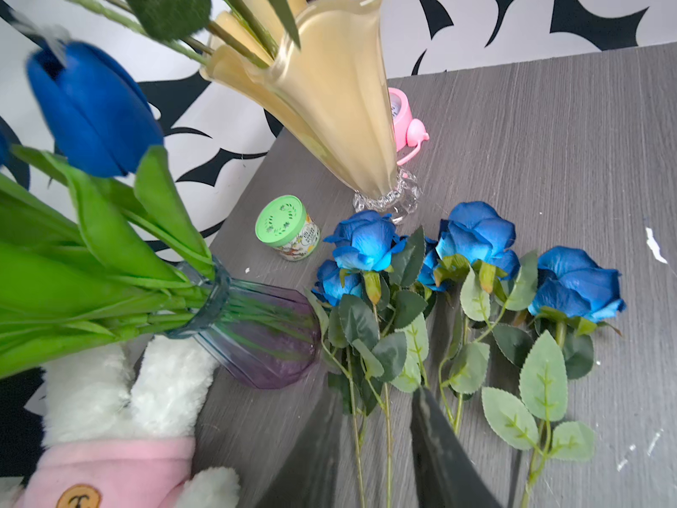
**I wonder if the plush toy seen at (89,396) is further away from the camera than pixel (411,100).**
No

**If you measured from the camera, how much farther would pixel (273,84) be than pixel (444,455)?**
12.3 cm

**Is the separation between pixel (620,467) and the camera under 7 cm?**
No

